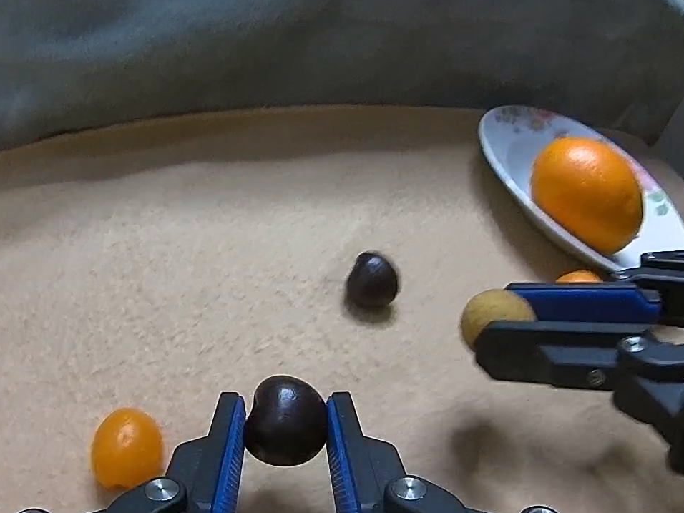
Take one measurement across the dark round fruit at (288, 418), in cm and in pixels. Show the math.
Real size: about 2.4 cm
Edges: (274, 465), (301, 380)
Size in pixels = sqrt((301 - 274)^2 + (465 - 380)^2) = 89 px
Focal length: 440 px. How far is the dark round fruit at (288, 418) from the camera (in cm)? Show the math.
Depth = focal length * real size / size in pixels = 440 * 2.4 / 89 = 11.9 cm
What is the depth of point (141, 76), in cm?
20.1
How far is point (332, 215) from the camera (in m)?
0.221
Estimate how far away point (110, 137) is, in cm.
22.8
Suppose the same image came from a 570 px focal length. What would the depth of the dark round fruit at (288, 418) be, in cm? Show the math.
Depth = focal length * real size / size in pixels = 570 * 2.4 / 89 = 15.4 cm
